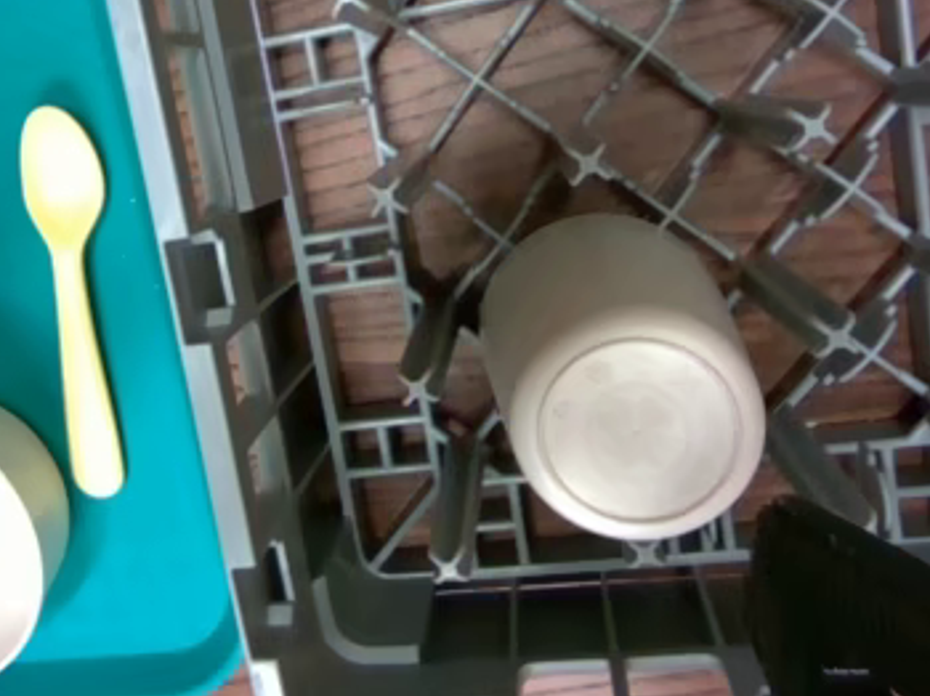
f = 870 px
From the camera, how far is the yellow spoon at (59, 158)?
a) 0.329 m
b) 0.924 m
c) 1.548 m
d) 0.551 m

a

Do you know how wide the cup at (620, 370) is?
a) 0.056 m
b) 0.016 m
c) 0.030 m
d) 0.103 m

a

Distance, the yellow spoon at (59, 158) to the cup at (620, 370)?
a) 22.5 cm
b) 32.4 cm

a

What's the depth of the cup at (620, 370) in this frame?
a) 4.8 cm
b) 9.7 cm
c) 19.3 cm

c

